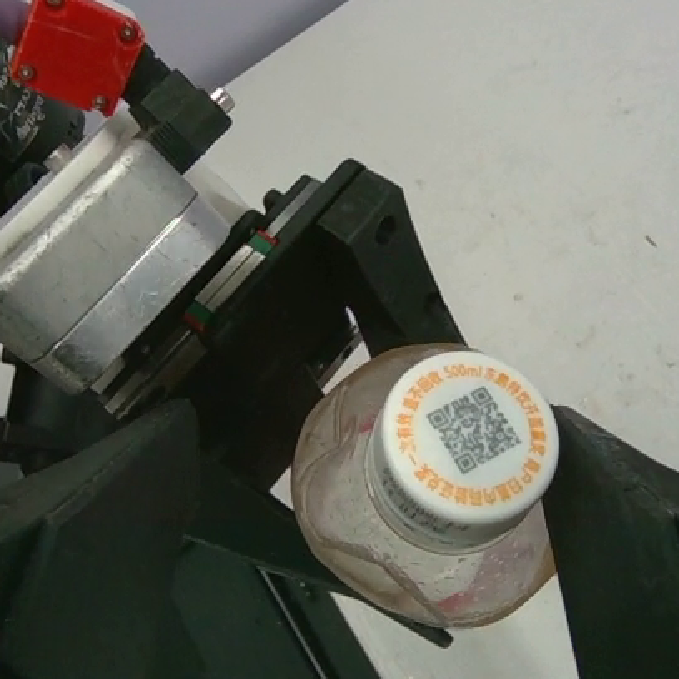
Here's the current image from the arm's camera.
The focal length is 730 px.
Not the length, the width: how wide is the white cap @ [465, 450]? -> I'd say 2.8 cm.
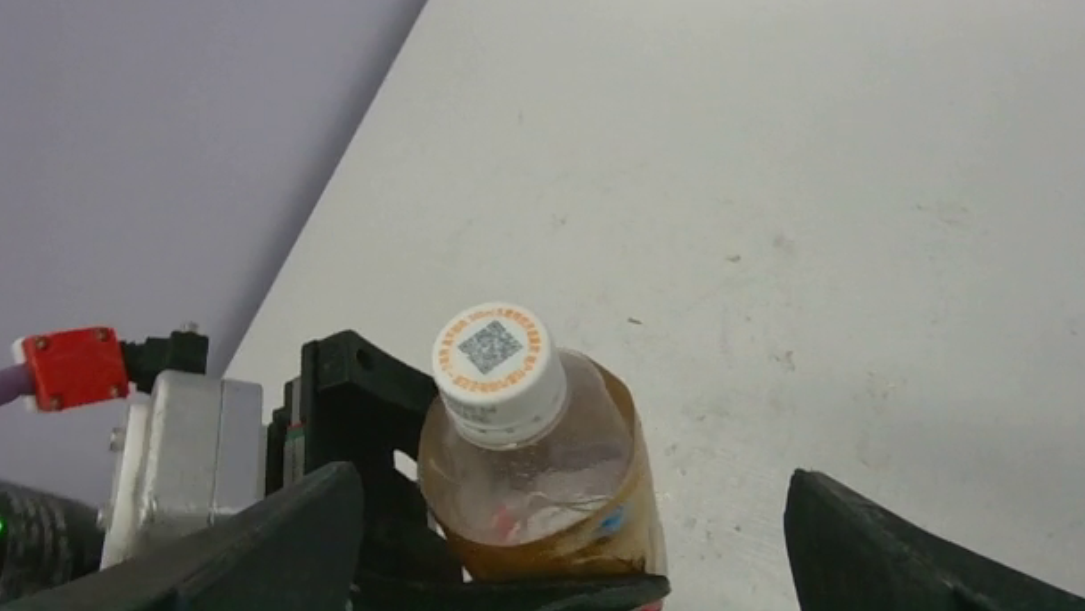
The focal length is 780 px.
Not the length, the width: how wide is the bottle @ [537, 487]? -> I'd say 6.2 cm.
